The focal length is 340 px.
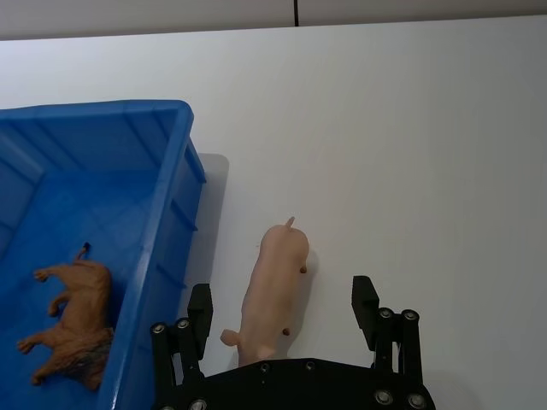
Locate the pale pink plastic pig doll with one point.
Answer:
[276, 286]

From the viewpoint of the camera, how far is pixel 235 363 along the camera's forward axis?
21.9cm

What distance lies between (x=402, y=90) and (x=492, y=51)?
113 mm

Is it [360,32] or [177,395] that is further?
[360,32]

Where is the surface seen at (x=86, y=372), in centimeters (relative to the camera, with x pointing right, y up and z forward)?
(-10.7, -9.7, 19.2)

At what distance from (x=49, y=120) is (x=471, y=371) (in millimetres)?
345

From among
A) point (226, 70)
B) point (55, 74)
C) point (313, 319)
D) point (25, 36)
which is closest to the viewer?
point (313, 319)

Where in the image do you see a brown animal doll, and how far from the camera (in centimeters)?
[77, 299], 21.6 centimeters

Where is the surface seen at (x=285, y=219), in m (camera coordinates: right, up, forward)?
(0.011, -0.012, 0.272)

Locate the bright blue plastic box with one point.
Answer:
(102, 108)

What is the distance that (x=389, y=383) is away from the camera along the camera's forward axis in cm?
10.3

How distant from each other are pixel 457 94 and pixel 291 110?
0.162 m

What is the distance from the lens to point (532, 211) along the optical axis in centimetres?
25.4

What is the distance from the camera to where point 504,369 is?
20.3 centimetres

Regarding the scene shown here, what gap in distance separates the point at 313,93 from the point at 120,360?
29.0 cm

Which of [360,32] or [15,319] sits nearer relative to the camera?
[15,319]

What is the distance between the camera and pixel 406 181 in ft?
0.916

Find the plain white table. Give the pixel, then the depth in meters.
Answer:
[411, 154], 0.293 meters

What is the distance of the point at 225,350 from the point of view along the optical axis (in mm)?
224

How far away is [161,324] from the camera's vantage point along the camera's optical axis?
0.145 meters

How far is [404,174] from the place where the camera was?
0.283 m
